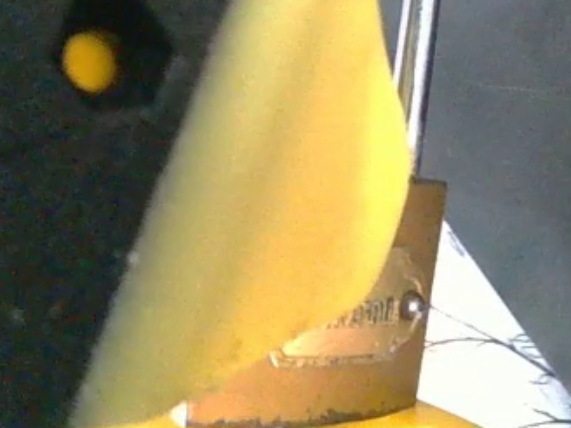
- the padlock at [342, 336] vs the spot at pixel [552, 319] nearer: the padlock at [342, 336]
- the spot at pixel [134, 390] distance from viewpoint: 3 centimeters
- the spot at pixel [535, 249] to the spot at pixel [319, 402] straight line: 7 centimeters
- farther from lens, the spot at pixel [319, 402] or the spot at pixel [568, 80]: the spot at pixel [568, 80]
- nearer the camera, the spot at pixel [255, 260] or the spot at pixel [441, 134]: the spot at pixel [255, 260]
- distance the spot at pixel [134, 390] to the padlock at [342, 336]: 4 centimeters
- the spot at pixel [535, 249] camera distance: 13 centimeters
